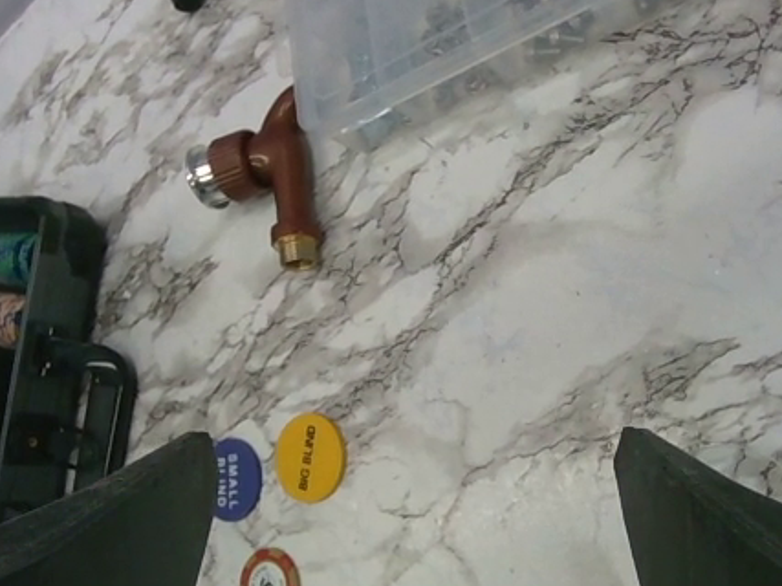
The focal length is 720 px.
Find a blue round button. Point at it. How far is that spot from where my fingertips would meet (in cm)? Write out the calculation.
Where the fingertips would meet: pixel (415, 449), depth ≈ 14.9 cm
Blue round button: pixel (238, 495), depth ≈ 40.9 cm
Forward = object depth − fingertip depth = 40.9 − 14.9 = 26.0 cm
Right of the fingertips ≈ -11.1 cm
Down from the fingertips ≈ 6.1 cm
Distance = √(forward² + right² + down²) = √(26.0² + (-11.1)² + 6.1²) = 28.9 cm
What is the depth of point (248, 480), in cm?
40.7
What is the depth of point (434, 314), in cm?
35.6
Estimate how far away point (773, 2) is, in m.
0.286
